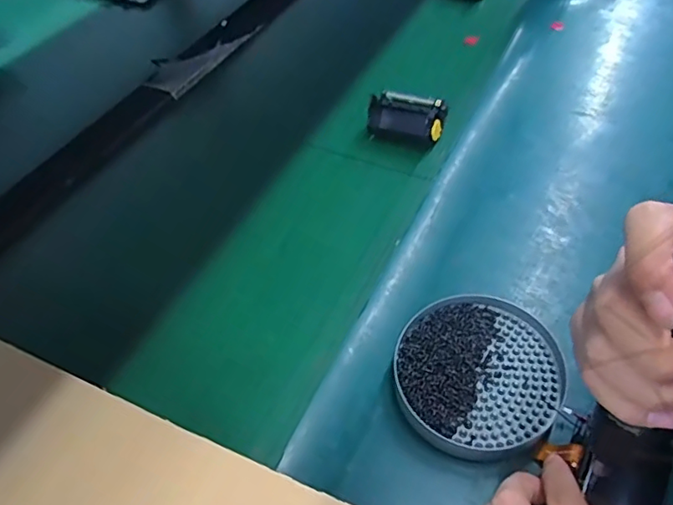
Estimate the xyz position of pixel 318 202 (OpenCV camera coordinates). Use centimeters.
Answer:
(-1.5, -4.5, 51.5)

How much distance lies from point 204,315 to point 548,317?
275 mm

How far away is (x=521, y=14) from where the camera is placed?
0.709m

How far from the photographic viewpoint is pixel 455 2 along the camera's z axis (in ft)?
2.454

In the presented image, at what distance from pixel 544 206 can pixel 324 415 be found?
0.880ft

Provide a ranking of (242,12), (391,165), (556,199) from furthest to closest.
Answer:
1. (242,12)
2. (391,165)
3. (556,199)

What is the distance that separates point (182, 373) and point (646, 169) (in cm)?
45.3

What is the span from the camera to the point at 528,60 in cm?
63.1

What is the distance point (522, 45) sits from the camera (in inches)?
25.95

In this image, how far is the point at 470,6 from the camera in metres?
0.741

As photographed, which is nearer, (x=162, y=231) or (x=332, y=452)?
(x=332, y=452)

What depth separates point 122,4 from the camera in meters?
0.779

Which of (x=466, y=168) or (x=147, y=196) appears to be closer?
(x=466, y=168)

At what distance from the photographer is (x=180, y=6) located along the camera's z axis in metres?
0.990

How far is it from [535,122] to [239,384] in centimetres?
38.3

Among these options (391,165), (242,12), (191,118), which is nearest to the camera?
(391,165)

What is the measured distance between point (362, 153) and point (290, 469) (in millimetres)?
314

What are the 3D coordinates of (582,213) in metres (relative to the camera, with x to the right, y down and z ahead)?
(0.219, -0.035, 0.469)

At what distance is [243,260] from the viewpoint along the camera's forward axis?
499 mm

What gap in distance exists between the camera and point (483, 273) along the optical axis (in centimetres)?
42.8

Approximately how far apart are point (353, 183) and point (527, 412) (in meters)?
0.268

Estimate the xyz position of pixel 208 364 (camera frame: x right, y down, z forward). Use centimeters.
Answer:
(-9.5, 8.6, 43.3)
